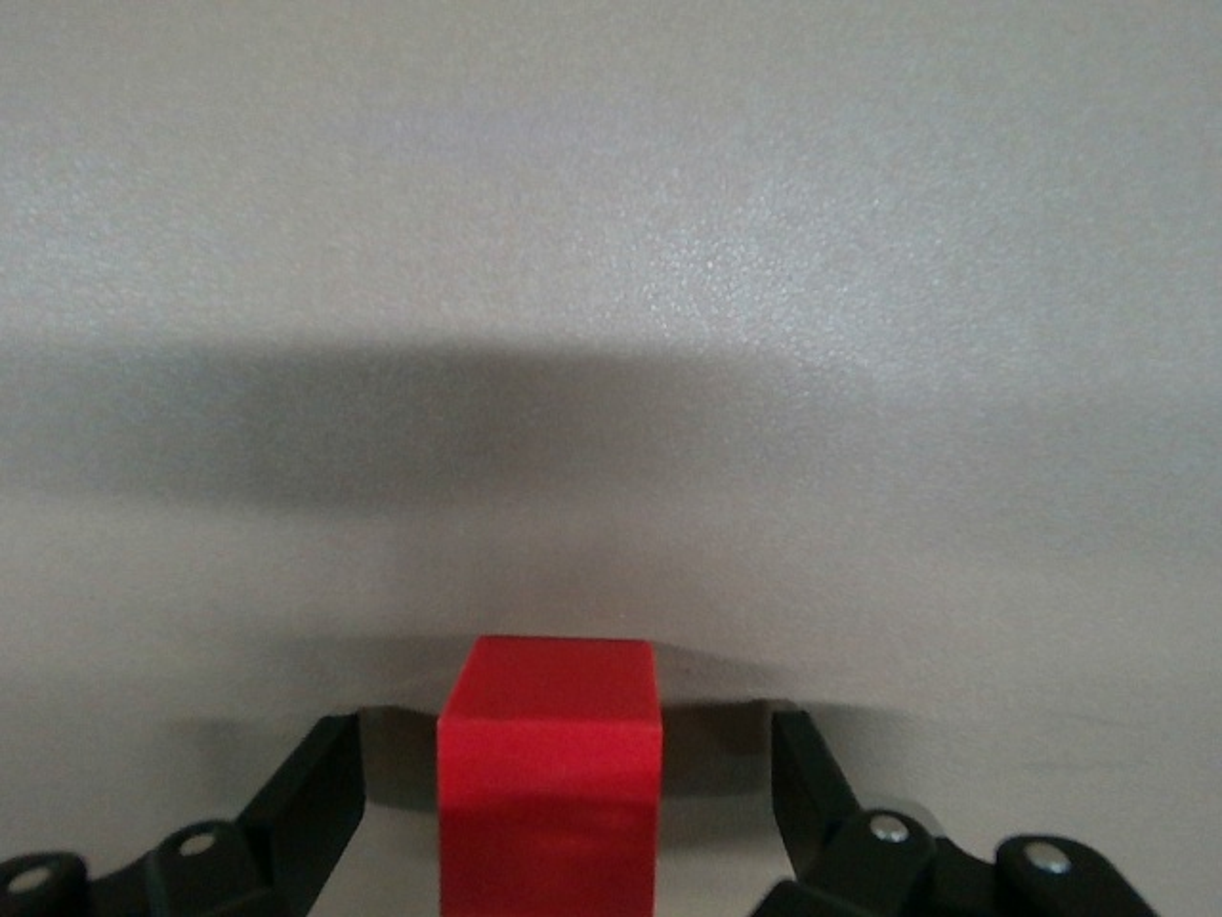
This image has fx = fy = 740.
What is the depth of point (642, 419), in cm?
13.6
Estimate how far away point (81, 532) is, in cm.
14.0
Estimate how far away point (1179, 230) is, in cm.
13.0
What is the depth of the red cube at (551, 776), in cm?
11.6
